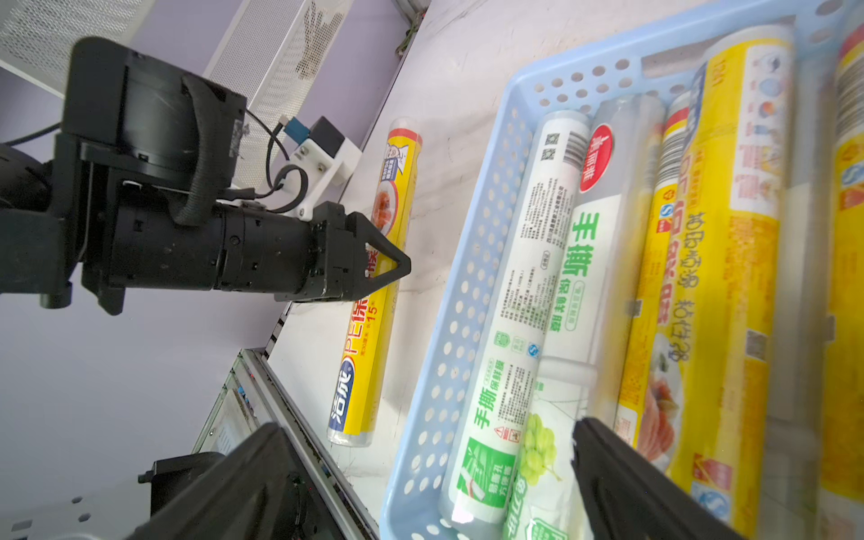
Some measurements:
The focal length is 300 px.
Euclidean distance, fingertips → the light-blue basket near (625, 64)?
Approximately 25.7 cm.
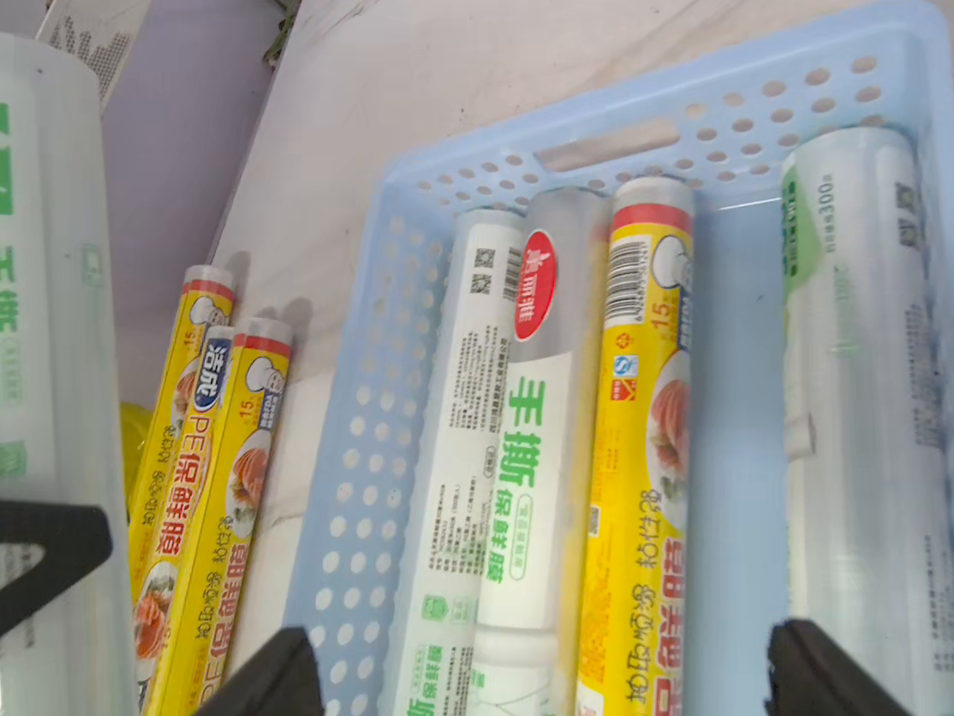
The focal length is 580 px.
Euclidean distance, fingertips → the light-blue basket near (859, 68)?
Approximately 20.4 cm.
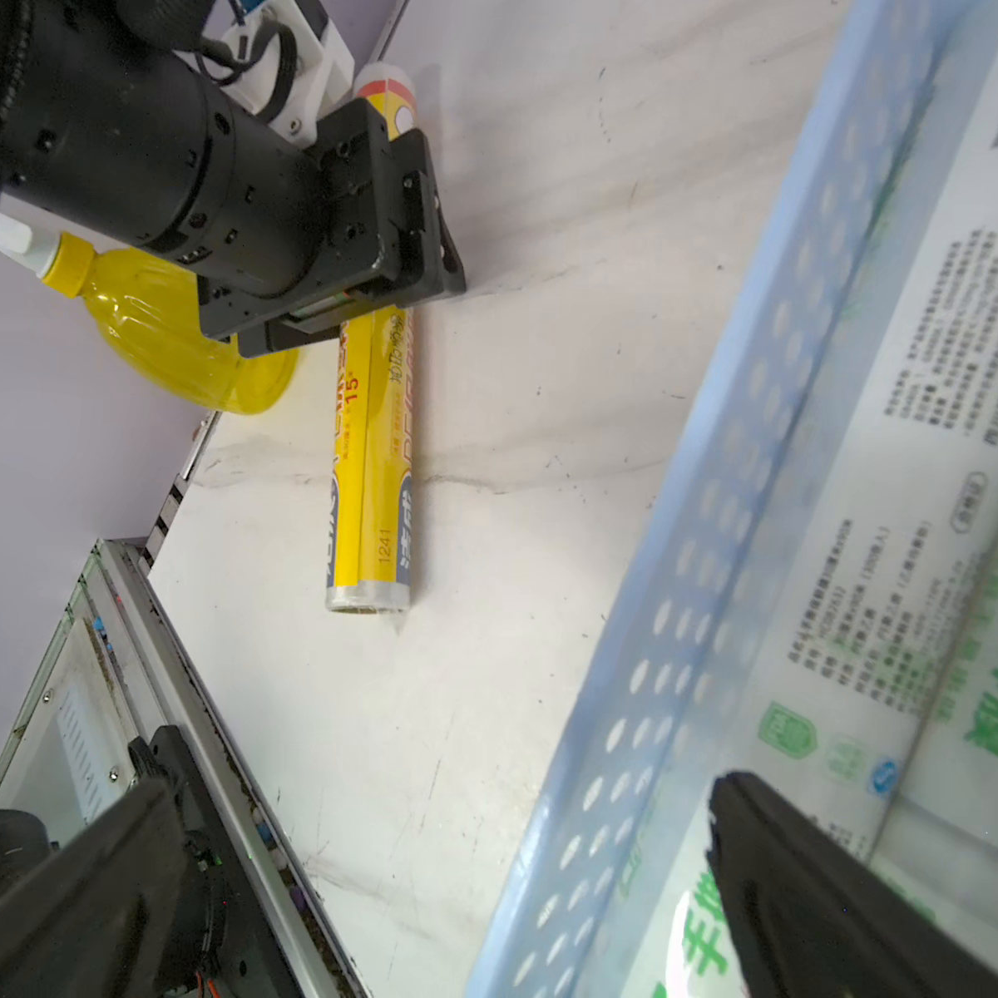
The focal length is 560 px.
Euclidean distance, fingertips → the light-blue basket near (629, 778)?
Approximately 7.6 cm.
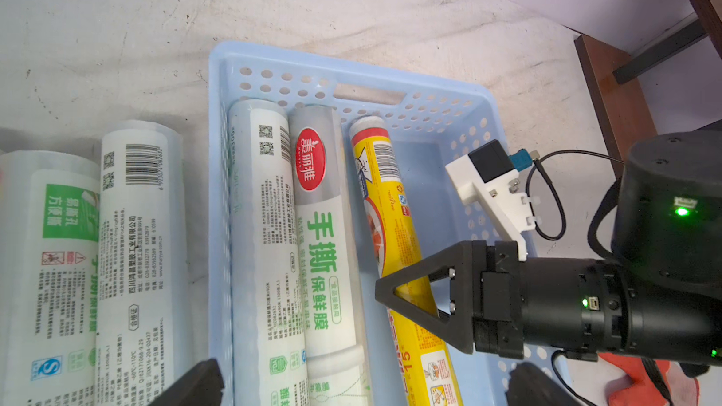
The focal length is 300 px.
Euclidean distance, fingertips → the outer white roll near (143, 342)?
Approximately 15.2 cm.
